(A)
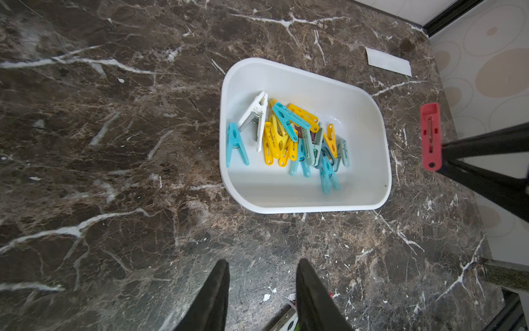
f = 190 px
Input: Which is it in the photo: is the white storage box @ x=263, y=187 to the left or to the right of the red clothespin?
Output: Left
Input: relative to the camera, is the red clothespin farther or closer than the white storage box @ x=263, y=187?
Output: Closer
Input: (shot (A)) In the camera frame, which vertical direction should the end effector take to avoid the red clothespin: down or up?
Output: Down
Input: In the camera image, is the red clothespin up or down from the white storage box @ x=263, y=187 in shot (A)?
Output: Up
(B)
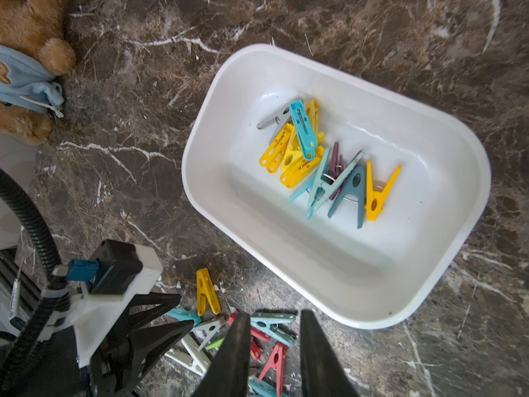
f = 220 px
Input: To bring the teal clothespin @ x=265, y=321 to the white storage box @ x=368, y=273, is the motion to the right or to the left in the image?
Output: Right
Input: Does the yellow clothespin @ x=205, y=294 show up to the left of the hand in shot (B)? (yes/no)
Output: Yes
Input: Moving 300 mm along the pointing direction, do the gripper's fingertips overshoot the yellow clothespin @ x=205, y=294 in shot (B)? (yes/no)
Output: Yes
